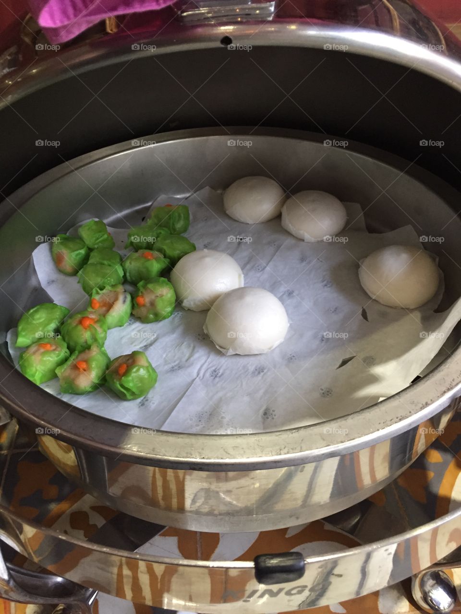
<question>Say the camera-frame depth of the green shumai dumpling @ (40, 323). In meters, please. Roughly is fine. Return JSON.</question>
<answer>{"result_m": 0.64}</answer>
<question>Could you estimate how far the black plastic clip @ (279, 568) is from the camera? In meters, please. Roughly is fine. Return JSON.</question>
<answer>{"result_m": 0.51}</answer>
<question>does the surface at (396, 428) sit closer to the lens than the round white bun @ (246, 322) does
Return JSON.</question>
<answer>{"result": true}</answer>
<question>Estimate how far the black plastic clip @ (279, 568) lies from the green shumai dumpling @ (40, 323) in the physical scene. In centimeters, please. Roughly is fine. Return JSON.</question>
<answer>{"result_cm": 26}</answer>
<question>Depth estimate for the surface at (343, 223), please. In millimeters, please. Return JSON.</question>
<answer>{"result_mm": 720}</answer>
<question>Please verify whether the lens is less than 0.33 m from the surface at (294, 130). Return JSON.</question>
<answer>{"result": false}</answer>
